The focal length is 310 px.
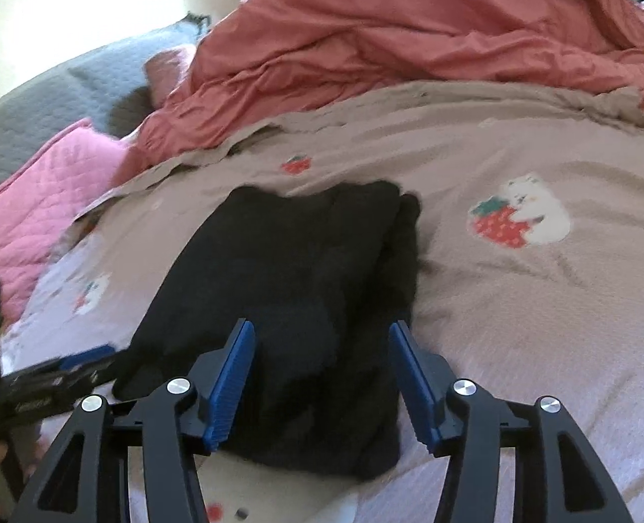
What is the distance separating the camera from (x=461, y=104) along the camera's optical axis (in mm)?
370

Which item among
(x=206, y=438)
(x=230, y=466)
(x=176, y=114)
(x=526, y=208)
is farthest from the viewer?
(x=176, y=114)

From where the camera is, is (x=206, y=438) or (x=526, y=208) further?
(x=526, y=208)

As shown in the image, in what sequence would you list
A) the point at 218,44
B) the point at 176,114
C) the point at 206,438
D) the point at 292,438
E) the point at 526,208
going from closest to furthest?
the point at 206,438 → the point at 292,438 → the point at 526,208 → the point at 218,44 → the point at 176,114

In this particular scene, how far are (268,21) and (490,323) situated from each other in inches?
24.71

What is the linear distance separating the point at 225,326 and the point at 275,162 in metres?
0.341

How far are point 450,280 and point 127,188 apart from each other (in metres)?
0.684

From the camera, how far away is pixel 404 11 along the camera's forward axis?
1.292 ft

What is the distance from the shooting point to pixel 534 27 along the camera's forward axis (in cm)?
33.4

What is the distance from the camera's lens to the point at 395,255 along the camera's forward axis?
0.192m

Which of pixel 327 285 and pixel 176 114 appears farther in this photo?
pixel 176 114

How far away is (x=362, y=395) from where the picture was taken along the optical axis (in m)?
0.139

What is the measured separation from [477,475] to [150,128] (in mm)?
917

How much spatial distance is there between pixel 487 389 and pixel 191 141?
2.226ft

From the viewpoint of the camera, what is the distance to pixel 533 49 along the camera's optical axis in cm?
31.3

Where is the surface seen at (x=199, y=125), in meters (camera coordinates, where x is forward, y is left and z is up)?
(0.586, 0.268, 0.295)

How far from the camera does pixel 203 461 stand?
163 mm

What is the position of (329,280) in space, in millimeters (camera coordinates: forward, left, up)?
(173, -4, -11)

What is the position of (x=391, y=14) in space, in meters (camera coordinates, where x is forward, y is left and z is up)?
(0.403, -0.123, 0.434)

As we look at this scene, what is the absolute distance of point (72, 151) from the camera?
2.241 feet

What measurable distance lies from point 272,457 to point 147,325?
0.133m

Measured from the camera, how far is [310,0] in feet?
1.376

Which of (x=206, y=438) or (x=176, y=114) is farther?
(x=176, y=114)
